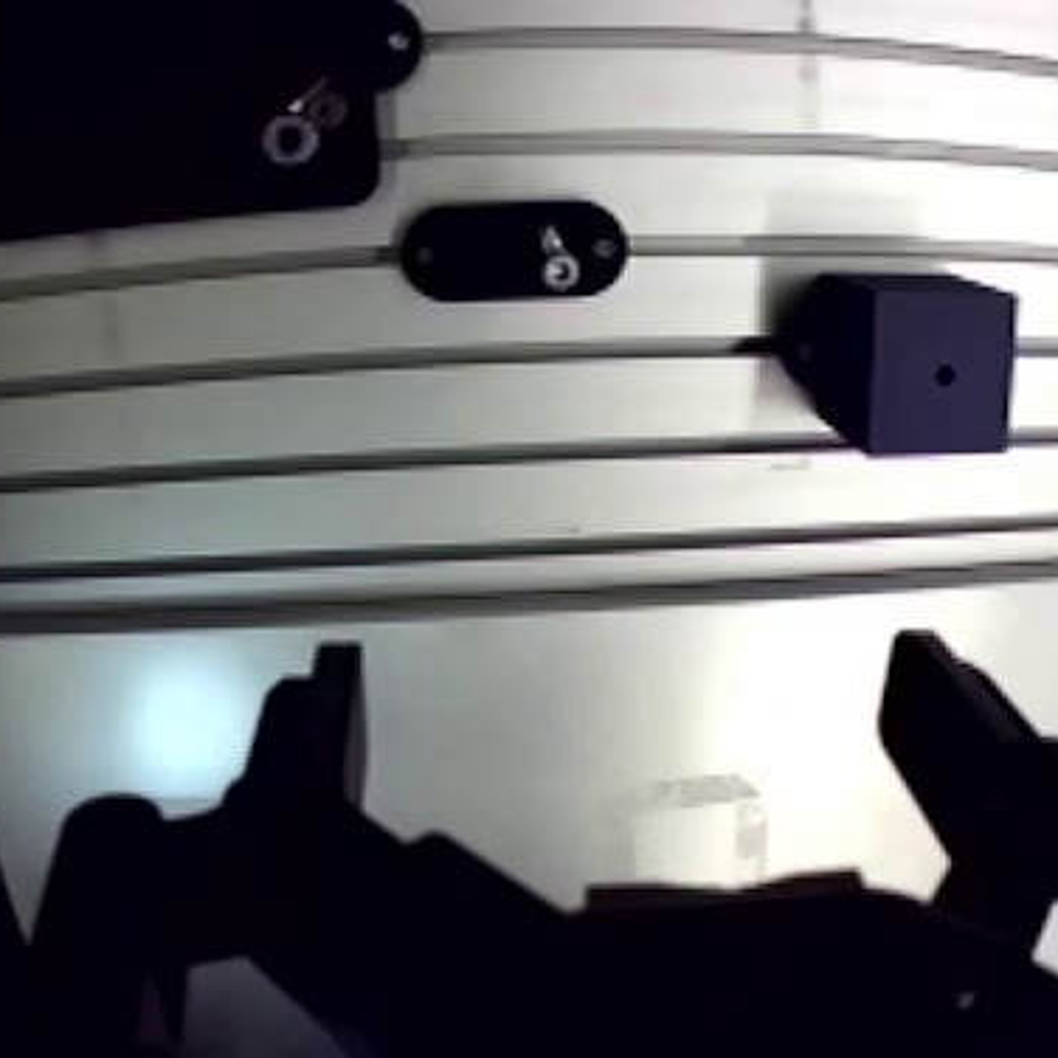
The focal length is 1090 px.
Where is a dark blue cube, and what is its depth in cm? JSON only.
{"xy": [910, 361], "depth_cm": 43.9}
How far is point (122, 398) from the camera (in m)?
0.517
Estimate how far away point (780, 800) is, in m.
0.592
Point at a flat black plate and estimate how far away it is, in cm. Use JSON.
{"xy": [167, 116], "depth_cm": 46.1}
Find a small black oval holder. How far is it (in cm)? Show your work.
Position in the image: (507, 251)
Endpoints: (397, 254), (628, 246)
Size in pixels = sqrt((628 - 397)^2 + (254 - 246)^2) = 231 px
Physical size ≈ 10.6 cm
Depth = focal length * physical size / size in pixels = 1090 * 10.6 / 231 = 50.0 cm
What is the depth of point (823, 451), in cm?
53.0
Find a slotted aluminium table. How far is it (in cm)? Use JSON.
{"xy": [375, 493], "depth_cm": 53.4}
